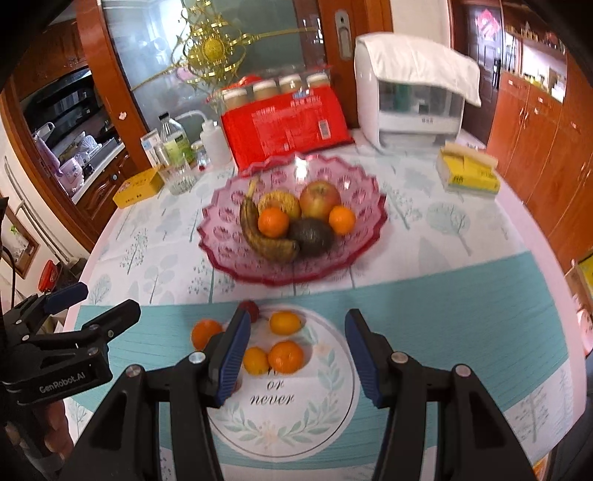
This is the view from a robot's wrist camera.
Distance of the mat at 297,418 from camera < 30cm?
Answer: yes
